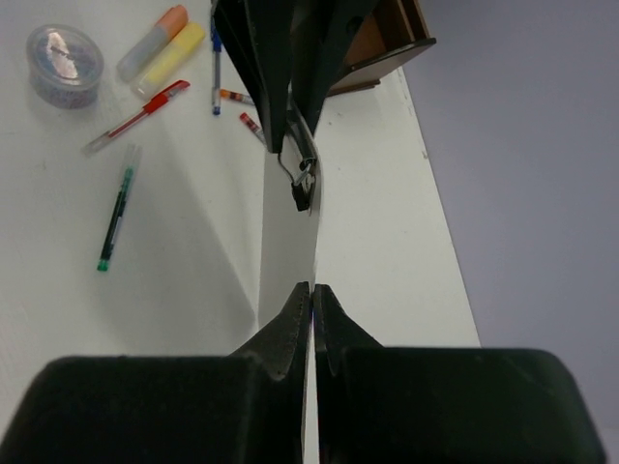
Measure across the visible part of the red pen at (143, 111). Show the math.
True size: about 14.2 cm
Edge pixels: (86, 153), (186, 81)
Size in pixels = sqrt((186 - 86)^2 + (153 - 81)^2) = 123 px
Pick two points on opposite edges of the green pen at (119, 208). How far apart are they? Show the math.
True size: about 13.9 cm
Edge pixels: (103, 272), (135, 147)
Size in pixels = sqrt((135 - 103)^2 + (272 - 147)^2) = 129 px
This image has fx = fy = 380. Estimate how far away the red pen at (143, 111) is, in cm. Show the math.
Distance from the camera = focal length * true size / size in pixels = 380 * 14.2 / 123 = 43.9 cm
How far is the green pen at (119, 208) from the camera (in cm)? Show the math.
Distance from the camera = focal length * true size / size in pixels = 380 * 13.9 / 129 = 40.9 cm
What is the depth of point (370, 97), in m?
0.637
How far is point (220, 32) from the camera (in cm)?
19.8
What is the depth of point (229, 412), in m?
0.031
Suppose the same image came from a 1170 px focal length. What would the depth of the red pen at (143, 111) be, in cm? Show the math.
Distance from the camera = focal length * true size / size in pixels = 1170 * 14.2 / 123 = 135.1 cm
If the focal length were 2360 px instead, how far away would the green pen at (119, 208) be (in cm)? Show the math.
Distance from the camera = focal length * true size / size in pixels = 2360 * 13.9 / 129 = 254.3 cm
